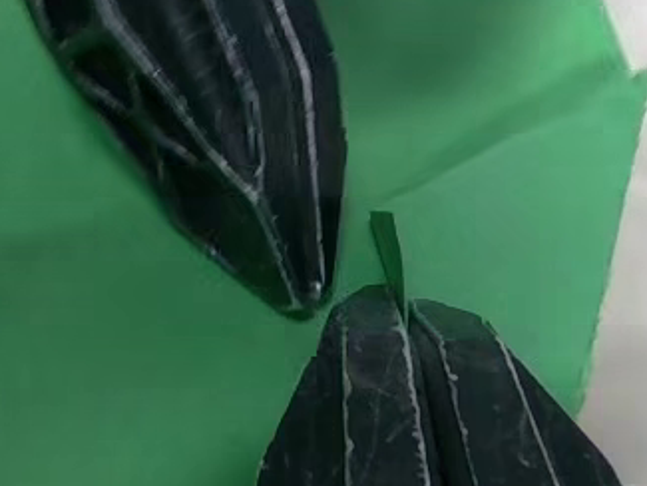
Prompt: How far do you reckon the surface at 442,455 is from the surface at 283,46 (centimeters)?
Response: 4.8

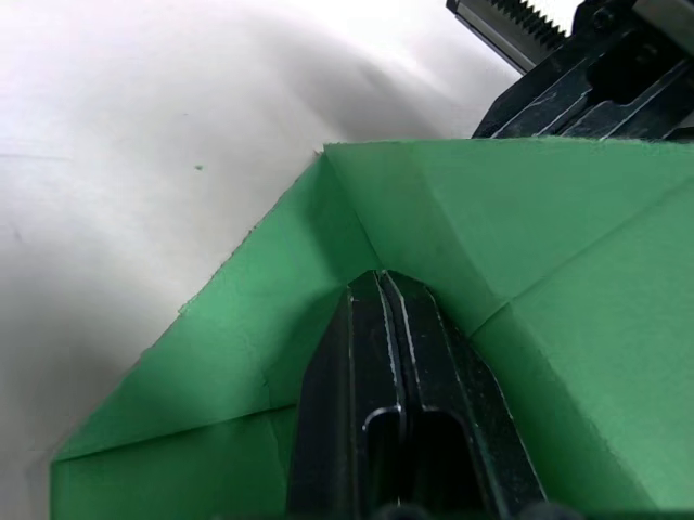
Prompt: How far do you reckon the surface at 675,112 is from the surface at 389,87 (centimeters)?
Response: 11.1

